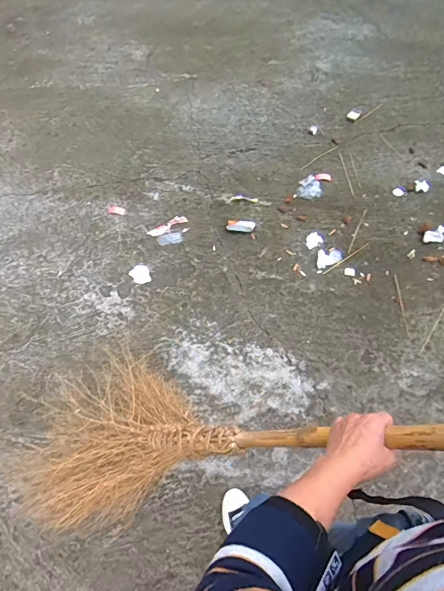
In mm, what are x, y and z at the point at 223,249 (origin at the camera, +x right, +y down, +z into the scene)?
(9, -217, 1817)

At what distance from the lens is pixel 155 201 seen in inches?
79.26

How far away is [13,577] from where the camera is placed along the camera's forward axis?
1.147m

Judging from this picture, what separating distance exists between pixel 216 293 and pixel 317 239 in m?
0.574

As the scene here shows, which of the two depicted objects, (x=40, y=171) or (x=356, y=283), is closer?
(x=356, y=283)

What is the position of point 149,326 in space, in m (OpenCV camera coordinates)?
(-0.301, 0.131, 1.589)

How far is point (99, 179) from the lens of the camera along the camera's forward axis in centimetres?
213.5

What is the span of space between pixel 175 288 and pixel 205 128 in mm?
1228

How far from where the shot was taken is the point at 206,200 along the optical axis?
6.622 feet

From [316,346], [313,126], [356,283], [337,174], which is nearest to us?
[316,346]

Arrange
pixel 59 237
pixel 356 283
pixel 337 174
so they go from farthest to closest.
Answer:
1. pixel 337 174
2. pixel 59 237
3. pixel 356 283

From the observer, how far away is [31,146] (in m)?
2.328

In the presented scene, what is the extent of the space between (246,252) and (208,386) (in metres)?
0.677

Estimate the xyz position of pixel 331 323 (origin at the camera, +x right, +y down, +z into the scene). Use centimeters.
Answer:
(45.5, 11.4, 158.5)

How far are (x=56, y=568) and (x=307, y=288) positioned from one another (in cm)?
133.3

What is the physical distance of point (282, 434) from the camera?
2.011ft

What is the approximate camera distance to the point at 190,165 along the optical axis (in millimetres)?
2189

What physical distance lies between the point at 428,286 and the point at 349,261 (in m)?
0.353

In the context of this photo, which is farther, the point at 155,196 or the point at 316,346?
the point at 155,196

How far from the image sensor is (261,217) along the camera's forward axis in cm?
192.9

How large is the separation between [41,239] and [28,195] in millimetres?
349

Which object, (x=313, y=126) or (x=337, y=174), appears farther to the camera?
(x=313, y=126)

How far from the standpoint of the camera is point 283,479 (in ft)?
4.142
